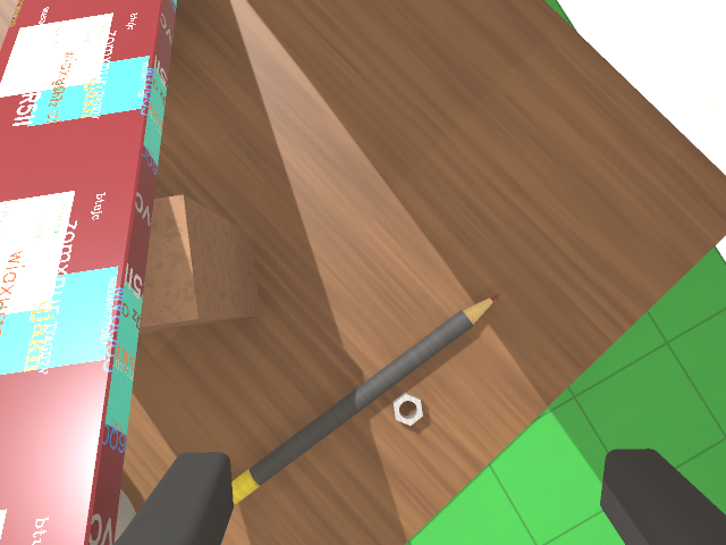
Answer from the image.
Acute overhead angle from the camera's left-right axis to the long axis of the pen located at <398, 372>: 37 degrees
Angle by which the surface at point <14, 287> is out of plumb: 63 degrees
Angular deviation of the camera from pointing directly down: 5 degrees
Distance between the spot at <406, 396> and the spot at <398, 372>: 0.9 cm
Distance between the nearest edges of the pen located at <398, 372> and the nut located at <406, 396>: 0.5 cm
